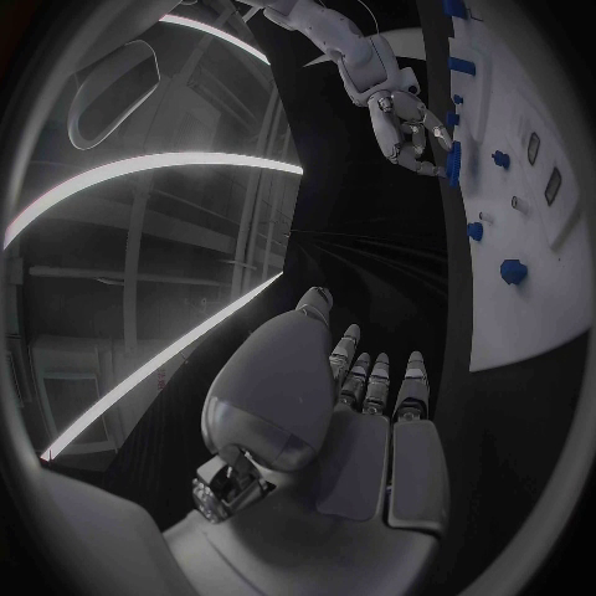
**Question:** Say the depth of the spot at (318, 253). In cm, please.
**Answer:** Around 127 centimetres.

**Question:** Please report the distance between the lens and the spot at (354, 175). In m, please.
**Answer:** Around 1.21 metres.

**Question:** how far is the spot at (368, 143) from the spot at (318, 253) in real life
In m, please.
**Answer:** I get 0.82 metres.

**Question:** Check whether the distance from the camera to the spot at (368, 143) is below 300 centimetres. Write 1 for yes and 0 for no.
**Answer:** 1

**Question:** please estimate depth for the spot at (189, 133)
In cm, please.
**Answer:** 141 centimetres, roughly.

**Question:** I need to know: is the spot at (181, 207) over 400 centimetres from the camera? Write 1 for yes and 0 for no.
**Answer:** 0

